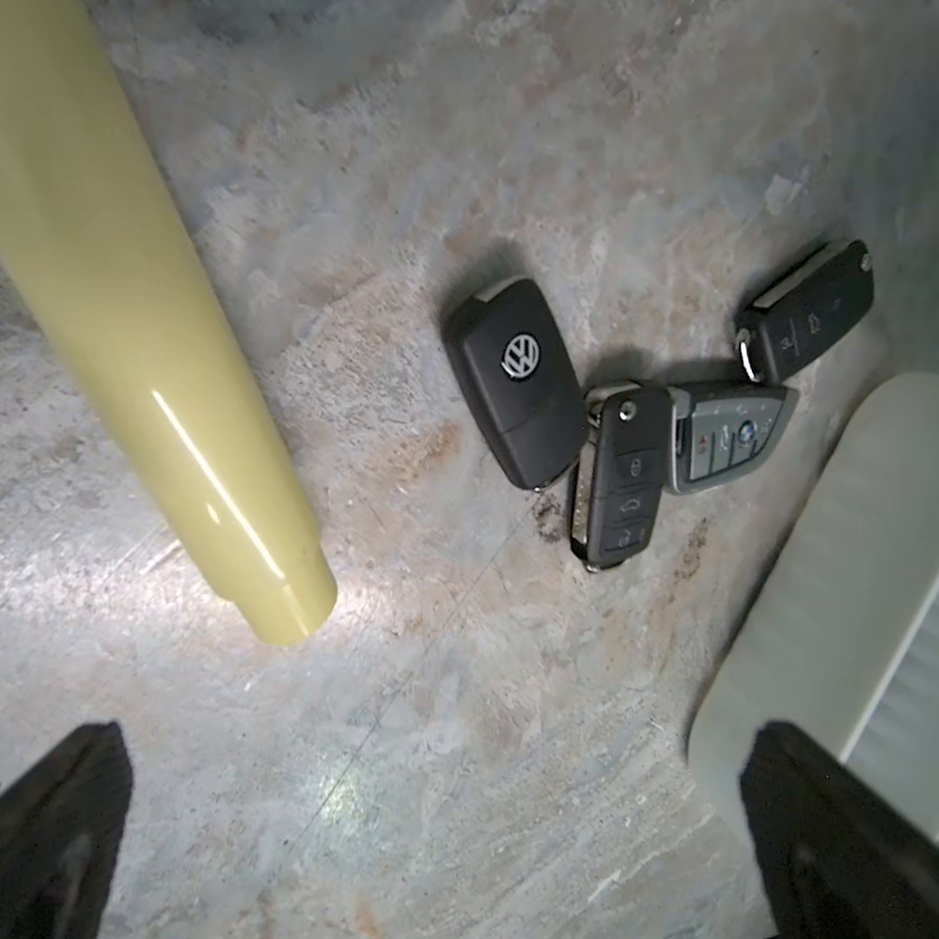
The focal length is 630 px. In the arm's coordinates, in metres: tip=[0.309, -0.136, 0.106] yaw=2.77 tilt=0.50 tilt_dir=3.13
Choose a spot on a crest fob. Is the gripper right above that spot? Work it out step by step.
Crest fob: pixel (501, 338)
Spot straight below the gripper: (300, 536)
Gap right in the image ≈ 0.064 m
Gap up in the image ≈ 0.037 m
Image right, in the arm's axes = (cos(yaw), sin(yaw)) = (cos(2.77), sin(2.77)) = (-0.932, 0.363)
Image up, in the arm's axes = (-sin(yaw), cos(yaw)) = (-0.363, -0.932)
Move = gap right · image right + gap up · image up = 0.064 · (-0.932, 0.363) + 0.037 · (-0.363, -0.932) = (-0.073, -0.011) m
Goal = tip + move = (0.309, -0.136) + (-0.073, -0.011) = (0.236, -0.147) m
Distance to move = √((-0.073)² + (-0.011)²) = 0.074 m
Lined up (within 0.02 m)? 0.074 ≥ 0.02, so no
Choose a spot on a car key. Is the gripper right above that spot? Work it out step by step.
Car key: pixel (790, 326)
Spot straight below the gripper: (300, 536)
Gap right in the image ≈ 0.195 m
Gap up in the image ≈ 0.026 m
Image right, in the arm's axes = (cos(yaw), sin(yaw)) = (cos(2.77), sin(2.77)) = (-0.932, 0.363)
Image up, in the arm's axes = (-sin(yaw), cos(yaw)) = (-0.363, -0.932)
Move = gap right · image right + gap up · image up = 0.195 · (-0.932, 0.363) + 0.026 · (-0.363, -0.932) = (-0.191, 0.047) m
Goal = tip + move = (0.309, -0.136) + (-0.191, 0.047) = (0.118, -0.089) m
Distance to move = √((-0.191)² + 0.047²) = 0.197 m
Lined up (within 0.02 m)? 0.197 ≥ 0.02, so no
